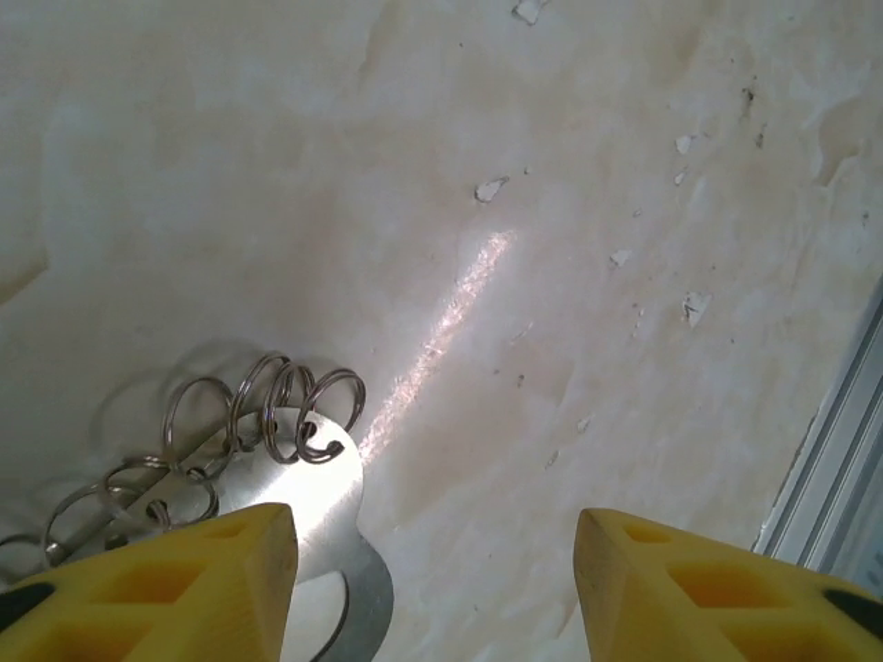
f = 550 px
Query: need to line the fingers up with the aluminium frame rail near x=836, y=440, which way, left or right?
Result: Right.
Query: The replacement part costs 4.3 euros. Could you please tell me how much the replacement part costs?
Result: 4.3 euros
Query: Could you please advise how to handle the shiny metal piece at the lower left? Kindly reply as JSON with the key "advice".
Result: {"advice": "Grip the flat metal body gently and lift slowly, so that the loose parts attached to it do not snag."}
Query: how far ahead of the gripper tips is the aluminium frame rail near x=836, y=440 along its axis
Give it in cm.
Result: 14.0 cm.
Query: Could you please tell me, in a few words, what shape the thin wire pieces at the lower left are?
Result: Round rings
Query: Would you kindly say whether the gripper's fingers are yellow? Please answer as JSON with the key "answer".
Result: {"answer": "yes"}
